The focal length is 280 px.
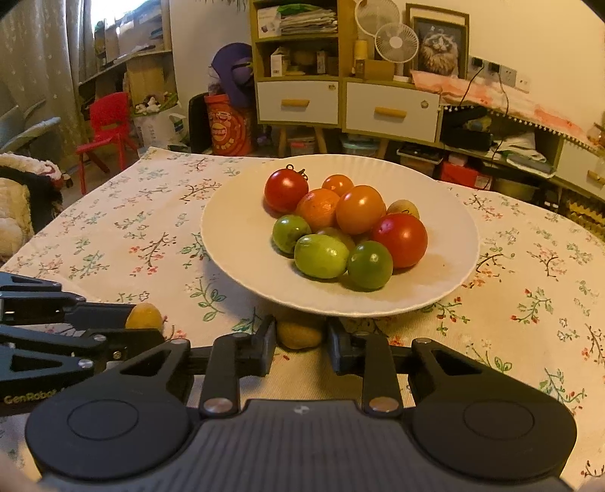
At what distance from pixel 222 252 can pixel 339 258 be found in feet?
0.235

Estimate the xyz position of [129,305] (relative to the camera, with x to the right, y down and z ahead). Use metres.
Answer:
(-0.114, 0.032, 0.161)

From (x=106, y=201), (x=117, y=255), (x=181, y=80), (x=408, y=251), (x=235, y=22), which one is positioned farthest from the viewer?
(x=181, y=80)

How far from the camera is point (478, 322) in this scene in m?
0.159

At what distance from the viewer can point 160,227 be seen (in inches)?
10.51

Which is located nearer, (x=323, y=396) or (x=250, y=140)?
(x=323, y=396)

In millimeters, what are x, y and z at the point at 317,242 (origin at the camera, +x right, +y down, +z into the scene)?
(10, -9, 168)

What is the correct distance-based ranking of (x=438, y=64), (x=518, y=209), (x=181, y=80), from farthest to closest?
(x=181, y=80), (x=438, y=64), (x=518, y=209)

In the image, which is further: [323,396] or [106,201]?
[106,201]

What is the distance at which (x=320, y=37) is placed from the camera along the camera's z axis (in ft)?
2.752

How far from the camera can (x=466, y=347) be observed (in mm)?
146

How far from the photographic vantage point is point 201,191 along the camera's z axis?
32.0cm

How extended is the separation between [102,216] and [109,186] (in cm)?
11.9

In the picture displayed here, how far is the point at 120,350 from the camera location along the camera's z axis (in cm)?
12.2

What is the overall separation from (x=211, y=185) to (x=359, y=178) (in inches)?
7.06

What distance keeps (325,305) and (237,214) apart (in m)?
0.121

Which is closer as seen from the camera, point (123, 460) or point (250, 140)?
point (123, 460)

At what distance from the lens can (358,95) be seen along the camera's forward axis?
930 mm

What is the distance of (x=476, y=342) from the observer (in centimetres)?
14.7

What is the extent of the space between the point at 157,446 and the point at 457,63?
1398 mm

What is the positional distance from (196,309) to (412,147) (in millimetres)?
1087

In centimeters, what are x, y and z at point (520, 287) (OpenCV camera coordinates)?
(17.9, 2.4, 17.6)

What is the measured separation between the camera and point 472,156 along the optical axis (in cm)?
91.0
